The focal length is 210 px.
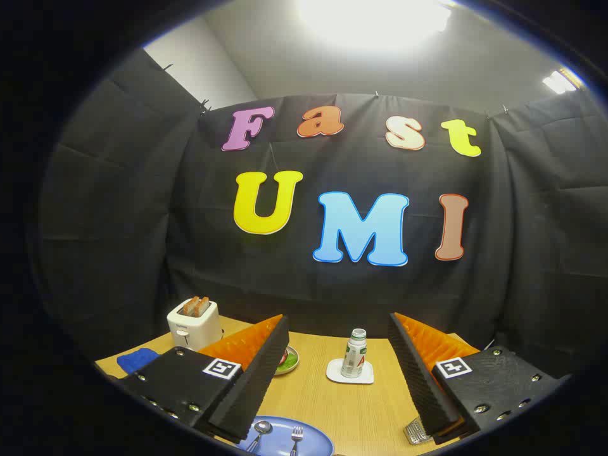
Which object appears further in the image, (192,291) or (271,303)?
(192,291)

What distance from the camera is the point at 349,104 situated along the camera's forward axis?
751 millimetres

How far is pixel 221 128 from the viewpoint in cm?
92.7

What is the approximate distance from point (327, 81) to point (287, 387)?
6.770 ft

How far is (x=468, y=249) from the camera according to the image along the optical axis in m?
0.595

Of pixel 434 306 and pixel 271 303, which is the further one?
pixel 271 303

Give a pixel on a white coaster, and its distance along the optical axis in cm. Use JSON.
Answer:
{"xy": [336, 372], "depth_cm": 46.8}

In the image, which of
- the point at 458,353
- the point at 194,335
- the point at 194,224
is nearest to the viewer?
the point at 458,353

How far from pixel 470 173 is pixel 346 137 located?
53.6cm

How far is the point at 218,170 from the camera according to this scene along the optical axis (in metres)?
0.900

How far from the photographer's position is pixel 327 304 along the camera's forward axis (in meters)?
0.739

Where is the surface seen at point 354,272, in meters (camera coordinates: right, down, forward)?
(0.178, 0.182, 0.714)

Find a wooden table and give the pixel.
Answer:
(362, 405)

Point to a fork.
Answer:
(296, 437)

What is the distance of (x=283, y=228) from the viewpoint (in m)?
0.794

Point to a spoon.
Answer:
(259, 432)

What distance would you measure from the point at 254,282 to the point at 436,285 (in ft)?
2.366

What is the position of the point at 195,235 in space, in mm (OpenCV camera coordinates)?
(-535, 37, 917)

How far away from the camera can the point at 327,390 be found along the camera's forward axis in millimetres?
385

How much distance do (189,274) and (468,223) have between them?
1.292 meters

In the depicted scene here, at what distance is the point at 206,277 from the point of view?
0.893m
